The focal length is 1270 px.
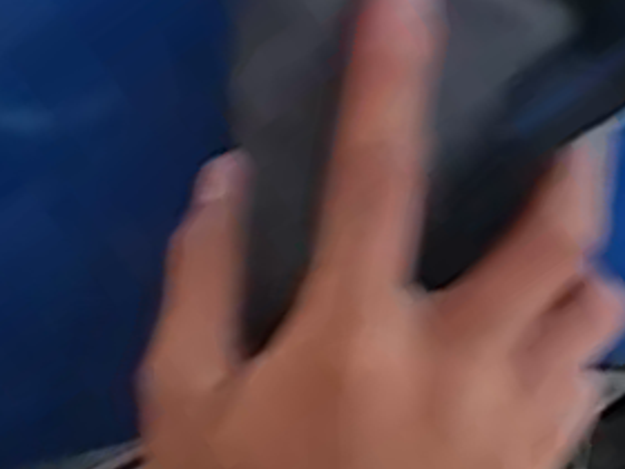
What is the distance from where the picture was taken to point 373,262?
292mm

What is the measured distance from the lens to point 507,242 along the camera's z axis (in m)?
0.300

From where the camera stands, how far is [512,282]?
30.0 centimetres

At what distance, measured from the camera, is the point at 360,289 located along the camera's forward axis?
29.2 cm

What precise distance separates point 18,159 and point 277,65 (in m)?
0.169

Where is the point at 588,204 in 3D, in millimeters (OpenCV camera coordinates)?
(65, -7, 298)

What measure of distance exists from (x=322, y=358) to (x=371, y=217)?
3.5 cm

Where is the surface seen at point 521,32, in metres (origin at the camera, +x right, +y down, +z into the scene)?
(0.048, -0.046, 0.291)

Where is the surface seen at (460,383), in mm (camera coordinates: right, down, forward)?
(35, 36, 302)

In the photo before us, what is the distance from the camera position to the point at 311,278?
295 mm

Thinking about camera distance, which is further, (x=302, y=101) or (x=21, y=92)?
(x=21, y=92)

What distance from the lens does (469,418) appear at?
304 mm

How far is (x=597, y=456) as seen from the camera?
73.2 cm

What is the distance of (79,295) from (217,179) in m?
0.127

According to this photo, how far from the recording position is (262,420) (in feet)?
0.982

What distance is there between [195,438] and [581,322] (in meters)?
0.100

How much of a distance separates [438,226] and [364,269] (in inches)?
0.85

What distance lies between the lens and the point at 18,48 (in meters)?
0.444

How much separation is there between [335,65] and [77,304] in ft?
0.601
